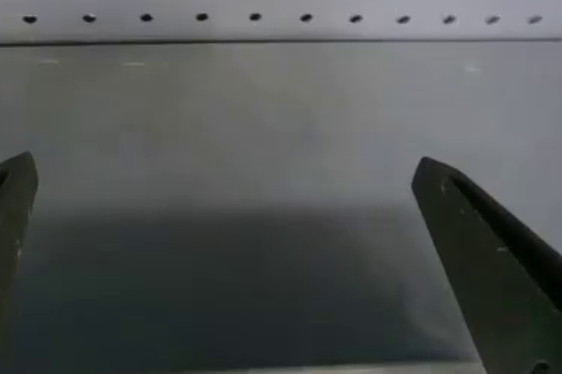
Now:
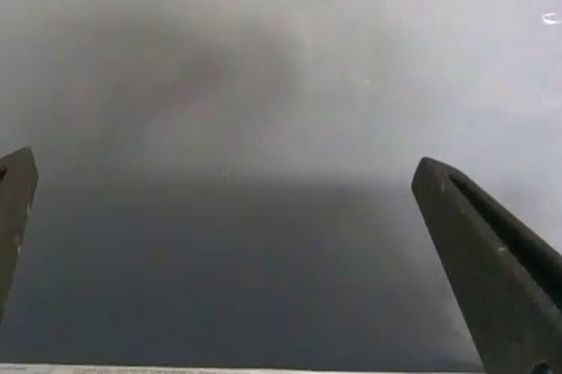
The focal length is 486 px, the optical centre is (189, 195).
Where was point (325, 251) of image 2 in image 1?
[308, 269]
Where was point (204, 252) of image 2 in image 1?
[208, 278]
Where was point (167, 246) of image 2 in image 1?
[176, 275]
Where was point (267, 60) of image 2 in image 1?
[246, 114]
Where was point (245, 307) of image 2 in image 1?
[245, 322]
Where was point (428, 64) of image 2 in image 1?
[379, 109]
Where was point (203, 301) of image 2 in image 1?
[210, 319]
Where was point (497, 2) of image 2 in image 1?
[431, 53]
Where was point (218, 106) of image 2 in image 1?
[209, 155]
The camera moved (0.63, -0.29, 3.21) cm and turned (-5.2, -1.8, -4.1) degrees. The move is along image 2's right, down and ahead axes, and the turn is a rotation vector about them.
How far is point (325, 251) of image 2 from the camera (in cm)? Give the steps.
Match in image 1: (308, 269)
Lens distortion: small
With the camera's turn undone = (308, 269) rotated by (5.2, 1.8, 4.1) degrees = (319, 234)
Disparity in y = 234 - 251 = -17 px
Pixels from centre = 234 - 195 = 39 px
Depth = (focal length * move down - pixels from centre * move ahead) / disparity = (486 * (-0.29) - 39 * 3.21) / (-17) = (-140.94 - 125.19) / (-17) = -266.13 / (-17) = 15.7 cm
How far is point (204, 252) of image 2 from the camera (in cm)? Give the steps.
Match in image 1: (208, 278)
Lens distortion: small
With the camera's turn undone = (208, 278) rotated by (5.2, 1.8, 4.1) degrees = (219, 235)
Disparity in y = 235 - 252 = -17 px
Pixels from centre = 235 - 195 = 40 px
Depth = (focal length * move down - pixels from centre * move ahead) / disparity = (486 * (-0.29) - 40 * 3.21) / (-17) = (-140.94 - 128.4) / (-17) = -269.34 / (-17) = 15.8 cm
